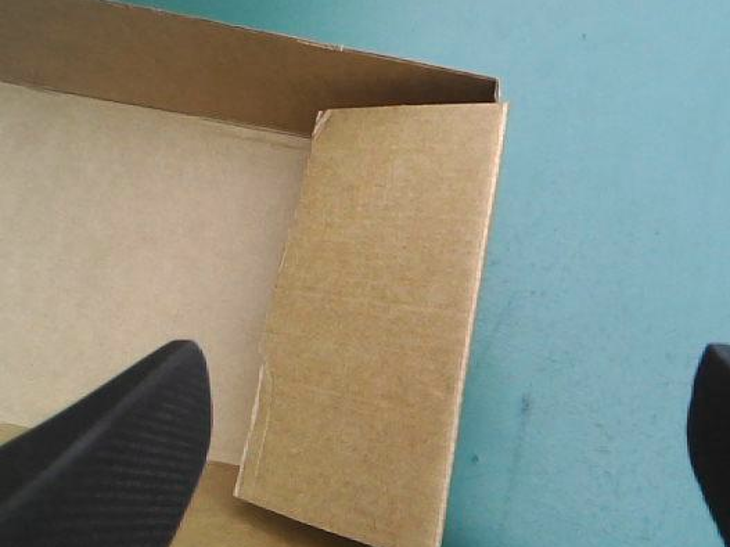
**Say whether the box at 272,200 is less than 5 inches from the pincer tips.**
No

